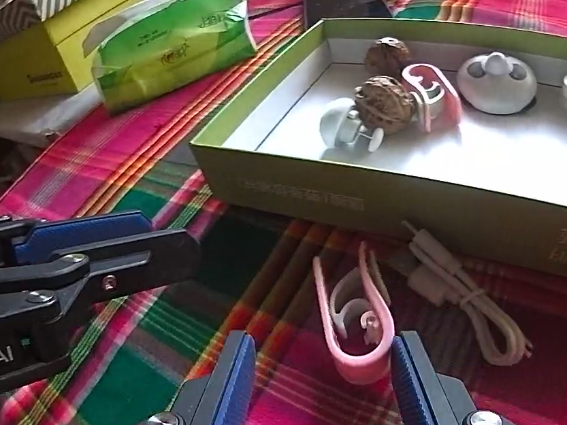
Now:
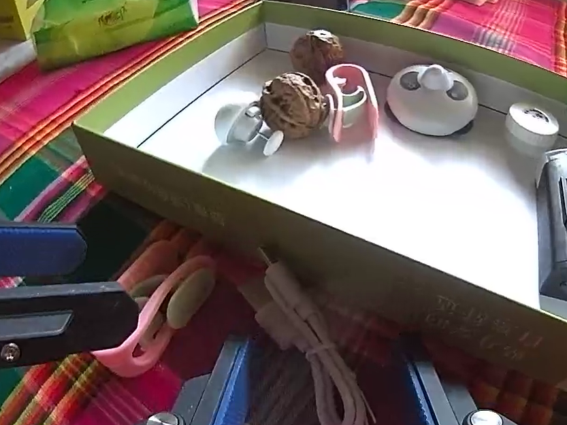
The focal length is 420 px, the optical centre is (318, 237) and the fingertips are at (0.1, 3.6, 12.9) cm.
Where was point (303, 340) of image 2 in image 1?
[455, 293]
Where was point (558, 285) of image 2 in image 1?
out of view
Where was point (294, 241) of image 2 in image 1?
[426, 210]
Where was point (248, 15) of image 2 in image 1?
[315, 33]
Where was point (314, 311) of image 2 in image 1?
[461, 266]
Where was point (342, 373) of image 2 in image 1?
[497, 312]
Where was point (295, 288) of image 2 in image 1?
[441, 249]
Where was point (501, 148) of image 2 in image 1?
[563, 116]
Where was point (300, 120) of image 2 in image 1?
[395, 116]
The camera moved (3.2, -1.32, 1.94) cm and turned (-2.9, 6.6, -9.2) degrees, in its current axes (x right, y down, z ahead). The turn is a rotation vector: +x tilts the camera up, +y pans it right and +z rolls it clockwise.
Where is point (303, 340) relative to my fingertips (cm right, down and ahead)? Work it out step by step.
Same point in image 1: (455, 293)
Lens distortion: small
With the camera's turn undone = (455, 293) rotated by (2.9, -6.6, 9.2) degrees = (394, 287)
Parallax in x = 394 - 303 = 91 px
Pixels from centre = 394 - 318 = 76 px
Depth = (focal length * move right - pixels from centre * move ahead) / parallax = (420 * 3.2 - 76 * 1.94) / 91 = (1344 - 147.44) / 91 = 1196.56 / 91 = 13.1 cm
Right of the camera = (x - centre x) * depth / focal length = (303 - 318) * 13.1 / 420 = -0.5 cm
Down from the camera = (y - centre y) * depth / focal length = (340 - 237) * 13.1 / 420 = 3.2 cm
From the fingertips = (right, down, depth) - fingertips = (-0.5, 3.2, 13.1) - (0.1, 3.6, 12.9) = (-0.6, -0.4, 0.2) cm
Would closing now pinch that exact spot? yes
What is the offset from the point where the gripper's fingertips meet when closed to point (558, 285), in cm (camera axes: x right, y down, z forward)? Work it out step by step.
Same point in image 1: out of view, so can't triangulate
Depth ≈ 12.9 cm
Right of the camera ≈ 8.4 cm
Down from the camera ≈ 1.7 cm
From the fingertips = (right, down, depth) - fingertips = (8.4, 1.7, 12.9) - (0.1, 3.6, 12.9) = (8.3, -1.9, 0.0) cm
Would closing now pinch that exact spot? no
